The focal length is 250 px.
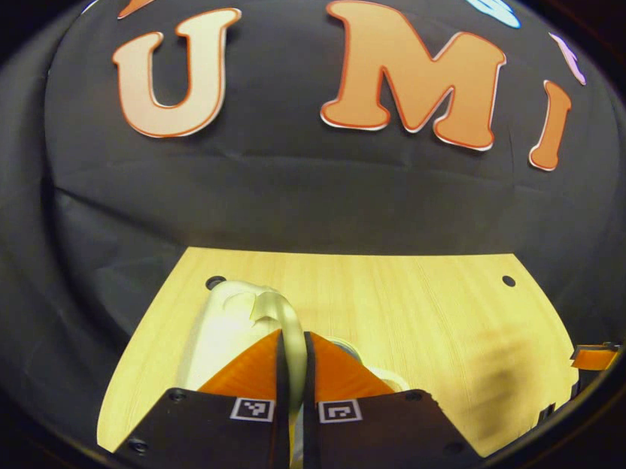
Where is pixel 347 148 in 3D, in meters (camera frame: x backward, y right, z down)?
(-0.423, 0.068, -0.183)

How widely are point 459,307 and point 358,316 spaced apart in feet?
0.893

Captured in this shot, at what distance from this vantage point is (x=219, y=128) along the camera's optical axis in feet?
1.297

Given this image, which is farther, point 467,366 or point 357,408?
point 467,366

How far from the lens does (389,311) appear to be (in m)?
0.525

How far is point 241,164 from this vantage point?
1.482 feet

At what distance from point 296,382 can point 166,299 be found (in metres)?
0.576

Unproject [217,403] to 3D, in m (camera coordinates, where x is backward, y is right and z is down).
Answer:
(-0.060, -0.032, 0.068)

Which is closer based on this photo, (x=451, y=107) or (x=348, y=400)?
(x=348, y=400)

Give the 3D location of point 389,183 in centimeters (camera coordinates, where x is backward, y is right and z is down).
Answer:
(-47.3, 16.0, -11.9)

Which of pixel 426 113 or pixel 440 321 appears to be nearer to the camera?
pixel 426 113

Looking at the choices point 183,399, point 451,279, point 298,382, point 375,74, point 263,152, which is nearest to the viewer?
point 183,399

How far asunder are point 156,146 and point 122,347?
97.5 centimetres

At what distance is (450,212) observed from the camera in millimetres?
525

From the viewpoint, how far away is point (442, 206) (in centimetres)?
51.0

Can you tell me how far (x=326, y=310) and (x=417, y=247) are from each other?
0.311 meters

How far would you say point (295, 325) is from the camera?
134 mm

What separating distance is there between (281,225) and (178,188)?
0.270 meters

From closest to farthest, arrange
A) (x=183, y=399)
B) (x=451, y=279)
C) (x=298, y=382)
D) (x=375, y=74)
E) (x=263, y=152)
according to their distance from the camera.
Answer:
(x=183, y=399) < (x=298, y=382) < (x=375, y=74) < (x=263, y=152) < (x=451, y=279)

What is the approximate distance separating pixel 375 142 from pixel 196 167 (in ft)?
1.210

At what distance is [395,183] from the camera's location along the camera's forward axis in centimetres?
46.9

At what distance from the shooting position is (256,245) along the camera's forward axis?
634 millimetres

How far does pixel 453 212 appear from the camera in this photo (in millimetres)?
525
